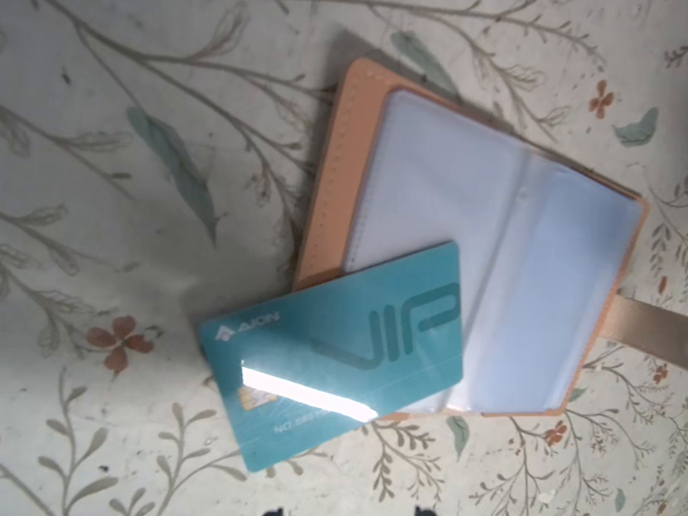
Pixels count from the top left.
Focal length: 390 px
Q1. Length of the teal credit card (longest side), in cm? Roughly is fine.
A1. The estimated length of the teal credit card is 8 centimeters.

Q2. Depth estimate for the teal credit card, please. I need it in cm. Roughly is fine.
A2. From where the picture was taken, the teal credit card is about 13 centimeters away.

